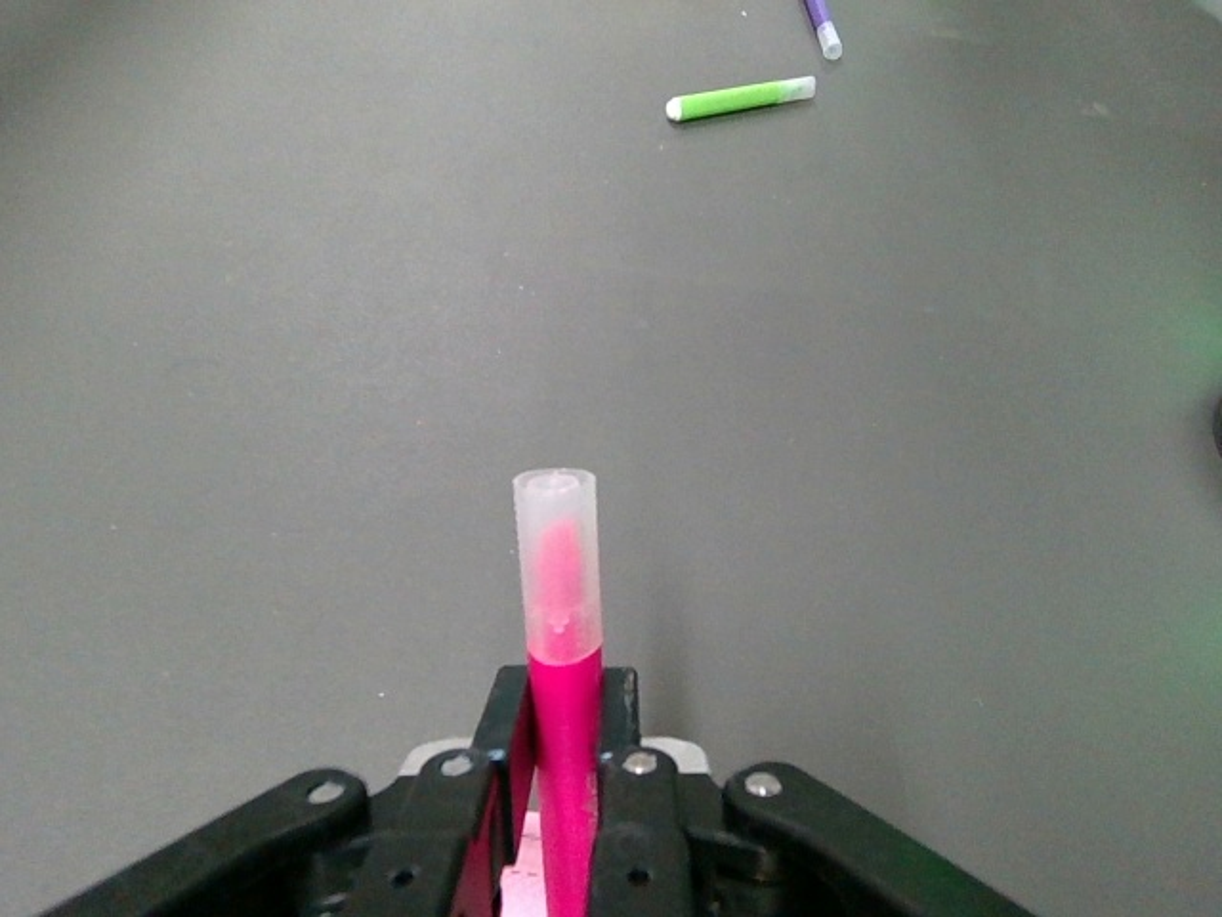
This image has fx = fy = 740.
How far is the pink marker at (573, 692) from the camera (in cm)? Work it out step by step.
Real size ≈ 1.4 cm
Edge pixels: (533, 694), (600, 691)
Apparent size = √((600 − 533)² + (694 − 691)²) = 67 px
Depth = focal length × real size / apparent size = 740 × 1.4 / 67 = 15.5 cm
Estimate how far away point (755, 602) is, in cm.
33.5
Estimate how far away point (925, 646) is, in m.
0.33
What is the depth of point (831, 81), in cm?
60.0
